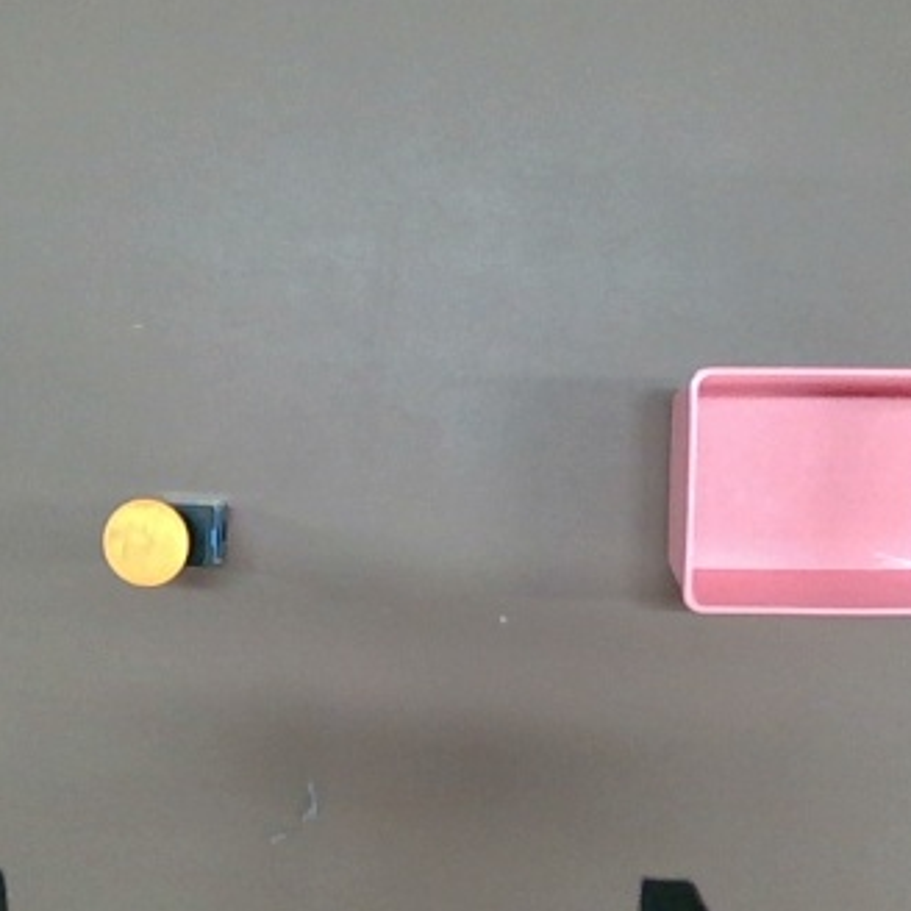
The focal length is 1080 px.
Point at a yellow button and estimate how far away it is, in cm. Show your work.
Location: (148, 531)
Endpoints: (104, 542), (187, 542)
Size in the image = 187 - 104 = 83 px
True size ≈ 3.8 cm
Depth = focal length · true size / size in the image = 1080 · 3.8 / 83 = 49.4 cm
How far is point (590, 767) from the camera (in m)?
0.561
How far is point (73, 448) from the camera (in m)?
0.551
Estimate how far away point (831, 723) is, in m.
0.555
